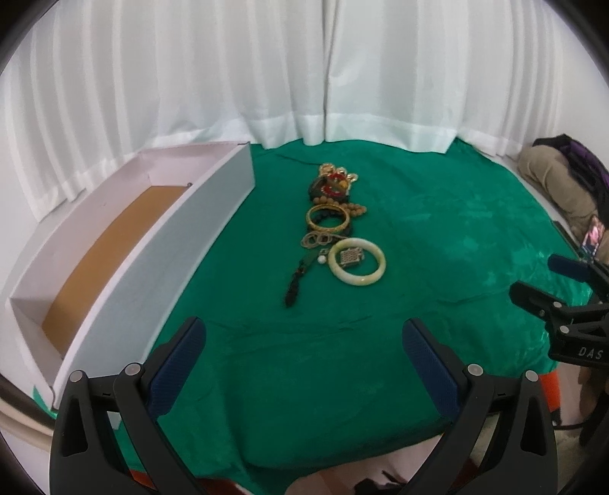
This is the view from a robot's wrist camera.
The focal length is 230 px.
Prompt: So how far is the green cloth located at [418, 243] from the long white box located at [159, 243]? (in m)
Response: 0.356 m

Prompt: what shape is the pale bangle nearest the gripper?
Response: round ring

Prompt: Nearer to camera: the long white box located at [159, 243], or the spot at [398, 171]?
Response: Should be the long white box located at [159, 243].

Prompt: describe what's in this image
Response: A wrist or gripper camera looks over a cloth-covered surface with bangles and beaded jewellery in the middle, an open box on the left, curtains behind and a partly visible person on the right.

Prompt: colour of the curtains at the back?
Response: white

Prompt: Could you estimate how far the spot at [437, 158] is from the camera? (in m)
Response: It's about 0.567 m away.

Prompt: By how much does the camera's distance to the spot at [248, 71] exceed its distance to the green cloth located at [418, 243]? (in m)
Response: 0.115 m.

